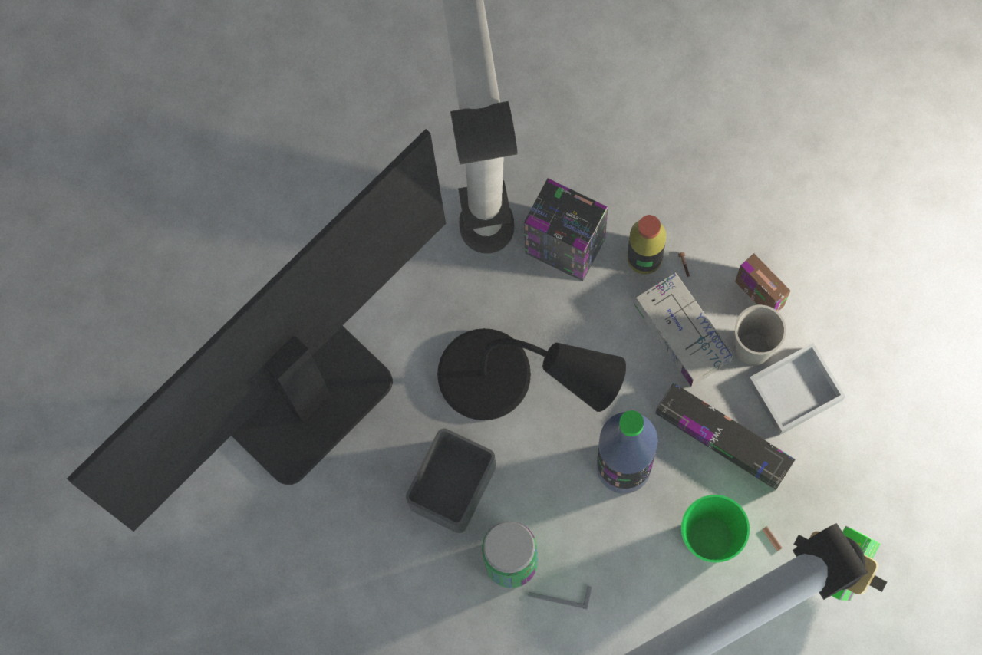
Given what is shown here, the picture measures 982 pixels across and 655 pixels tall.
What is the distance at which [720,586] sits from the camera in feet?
9.224

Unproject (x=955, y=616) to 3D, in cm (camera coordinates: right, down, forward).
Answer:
(63.0, 39.2, 279.2)

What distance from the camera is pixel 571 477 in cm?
285.5

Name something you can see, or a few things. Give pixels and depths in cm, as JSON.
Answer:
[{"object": "bottle", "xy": [626, 452], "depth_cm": 263.8}, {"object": "cup", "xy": [759, 334], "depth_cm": 289.2}]

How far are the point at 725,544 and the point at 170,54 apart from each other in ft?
3.537

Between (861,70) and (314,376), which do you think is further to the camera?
(861,70)

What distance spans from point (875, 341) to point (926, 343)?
7.1 centimetres

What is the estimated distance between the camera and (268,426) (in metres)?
2.876

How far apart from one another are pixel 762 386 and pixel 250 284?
73.9 cm

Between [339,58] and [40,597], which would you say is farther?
[339,58]

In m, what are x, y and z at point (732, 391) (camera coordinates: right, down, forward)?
(0.337, 0.090, 2.879)

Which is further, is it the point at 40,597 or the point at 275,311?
the point at 40,597

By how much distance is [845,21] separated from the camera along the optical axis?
9.883ft

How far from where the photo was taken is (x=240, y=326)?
242.9 cm

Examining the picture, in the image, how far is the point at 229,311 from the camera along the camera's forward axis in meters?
2.930

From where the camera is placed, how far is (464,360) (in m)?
2.883

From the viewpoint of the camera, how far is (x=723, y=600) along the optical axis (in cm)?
229.8

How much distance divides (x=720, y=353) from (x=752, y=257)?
141mm
